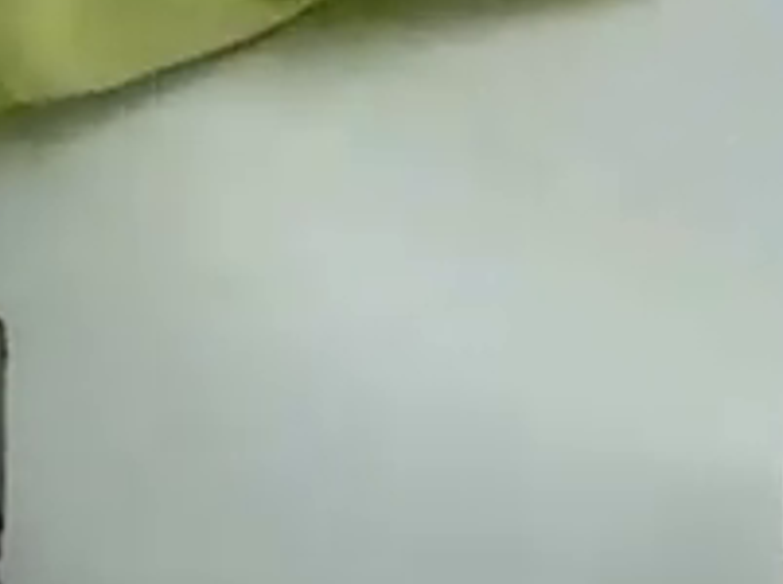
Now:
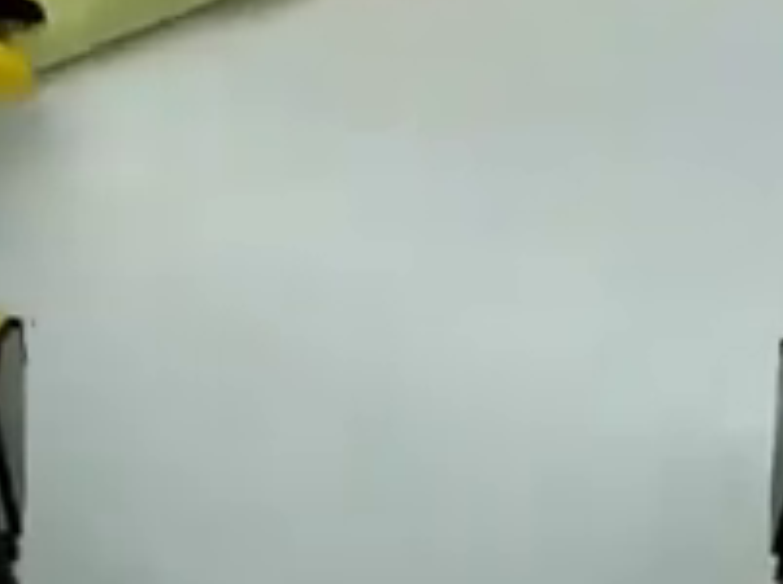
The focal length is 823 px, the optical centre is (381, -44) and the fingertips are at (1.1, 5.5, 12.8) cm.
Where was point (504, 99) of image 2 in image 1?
[493, 112]
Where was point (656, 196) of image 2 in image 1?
[637, 203]
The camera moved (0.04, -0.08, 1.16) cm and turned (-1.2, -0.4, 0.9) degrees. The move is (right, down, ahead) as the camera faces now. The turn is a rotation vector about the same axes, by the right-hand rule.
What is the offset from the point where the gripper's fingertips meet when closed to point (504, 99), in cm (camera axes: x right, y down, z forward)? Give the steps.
Same point in image 1: (493, 112)
Lens distortion: too large to triangulate
Depth by eye ≈ 19.9 cm
Right of the camera = (x - centre x) · depth / focal length = (504 - 381) · 19.9 / 823 = 3.0 cm
Down from the camera = (y - centre y) · depth / focal length = (99 - (-44)) · 19.9 / 823 = 3.5 cm
From the fingertips = (right, down, depth) - fingertips = (3.0, 3.5, 19.9) - (1.1, 5.5, 12.8) = (1.9, -2.0, 7.1) cm
Between the fingers? no
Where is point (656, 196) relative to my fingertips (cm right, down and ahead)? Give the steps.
Same point in image 1: (637, 203)
Lens distortion: too large to triangulate
Depth by eye ≈ 16.6 cm
Right of the camera ≈ 5.9 cm
Down from the camera ≈ 5.2 cm
From the fingertips = (right, down, depth) - fingertips = (5.9, 5.2, 16.6) - (1.1, 5.5, 12.8) = (4.8, -0.3, 3.8) cm
Between the fingers? no
